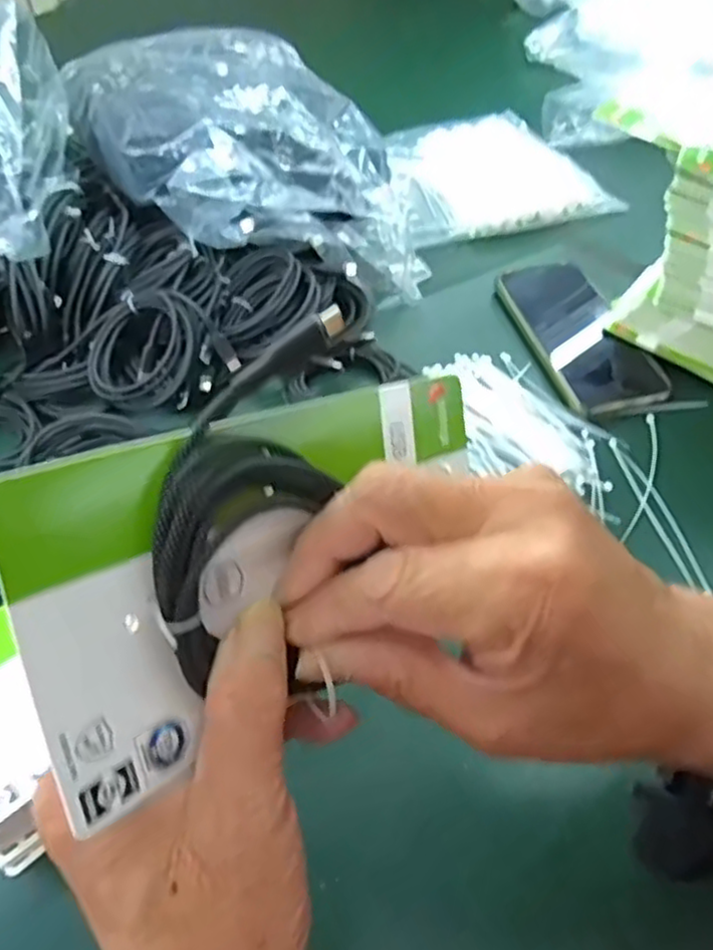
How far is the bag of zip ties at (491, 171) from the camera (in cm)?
70.8
